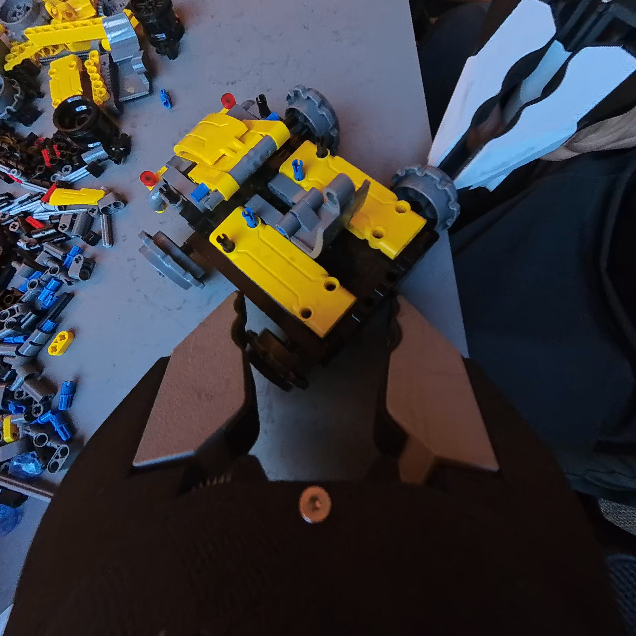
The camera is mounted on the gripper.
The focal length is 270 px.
How do pixel (613, 534) and pixel (143, 248) compare, which is closer to the camera?
pixel (143, 248)
what depth is pixel (71, 409) at
Answer in centimeters. Number only.
15.5
Length of the straight line joining pixel (71, 409) and pixel (293, 276)? Answer in centimeters. Number only.
15.6
